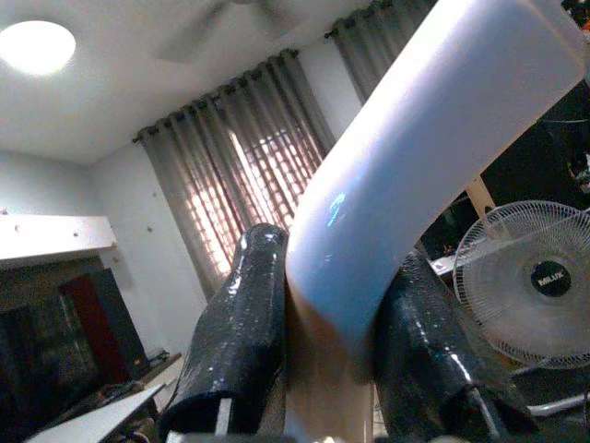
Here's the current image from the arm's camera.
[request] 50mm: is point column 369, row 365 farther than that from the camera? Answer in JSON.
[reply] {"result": true}
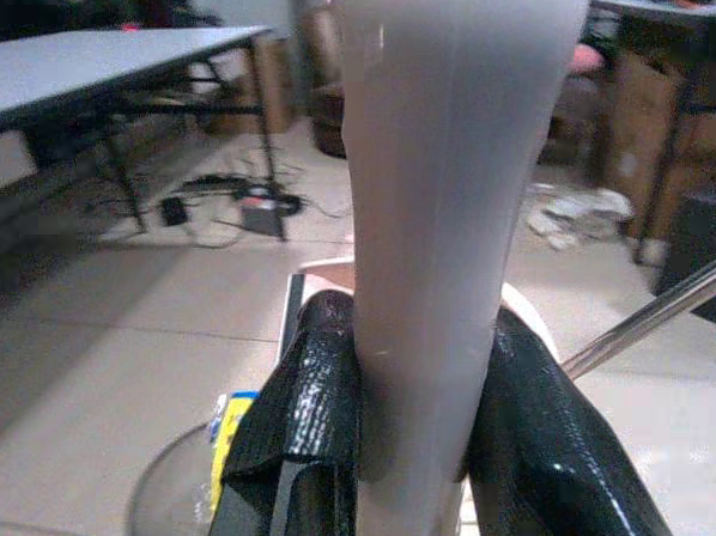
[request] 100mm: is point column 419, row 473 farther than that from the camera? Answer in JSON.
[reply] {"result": false}
